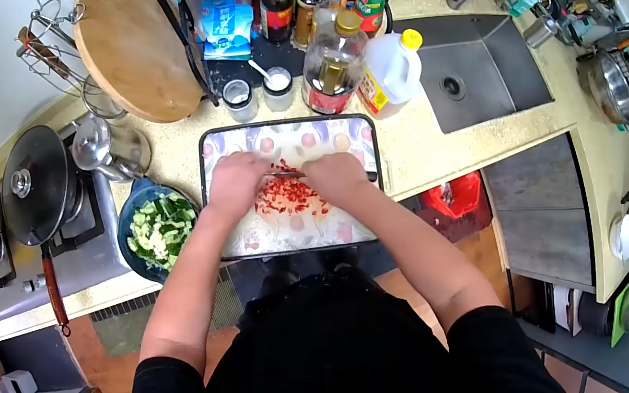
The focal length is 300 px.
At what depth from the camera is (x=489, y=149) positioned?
2.302ft

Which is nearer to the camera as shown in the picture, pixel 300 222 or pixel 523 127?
pixel 300 222

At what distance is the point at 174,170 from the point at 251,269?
91.0cm

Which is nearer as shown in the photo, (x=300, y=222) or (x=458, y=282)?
(x=458, y=282)

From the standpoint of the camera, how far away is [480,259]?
163.8 centimetres

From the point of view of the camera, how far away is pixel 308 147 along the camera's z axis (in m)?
0.642

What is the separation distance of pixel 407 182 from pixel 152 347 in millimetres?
601

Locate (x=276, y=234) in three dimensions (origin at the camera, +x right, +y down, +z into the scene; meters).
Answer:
(-0.080, 0.080, 0.614)

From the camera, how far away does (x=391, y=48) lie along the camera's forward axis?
474 millimetres

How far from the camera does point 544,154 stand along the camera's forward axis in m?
1.053

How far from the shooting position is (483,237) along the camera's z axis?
5.182 ft

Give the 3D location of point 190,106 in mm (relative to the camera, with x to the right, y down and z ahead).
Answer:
(-227, -170, 496)

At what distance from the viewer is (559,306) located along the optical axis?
1.124 meters

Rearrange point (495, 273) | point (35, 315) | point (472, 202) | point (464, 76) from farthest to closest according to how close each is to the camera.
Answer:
point (495, 273) > point (472, 202) > point (464, 76) > point (35, 315)

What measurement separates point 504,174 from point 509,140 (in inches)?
33.81

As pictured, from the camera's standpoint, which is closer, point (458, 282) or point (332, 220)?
point (458, 282)

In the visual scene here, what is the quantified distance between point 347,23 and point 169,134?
18.85 inches

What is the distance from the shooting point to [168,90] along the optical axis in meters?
0.434

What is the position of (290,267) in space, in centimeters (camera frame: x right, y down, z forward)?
(-11.9, 34.5, 142.0)

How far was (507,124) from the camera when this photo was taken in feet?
2.325

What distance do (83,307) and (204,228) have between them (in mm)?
546

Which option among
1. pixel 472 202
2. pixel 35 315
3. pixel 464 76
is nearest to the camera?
pixel 35 315

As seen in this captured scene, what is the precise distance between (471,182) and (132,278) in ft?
4.692
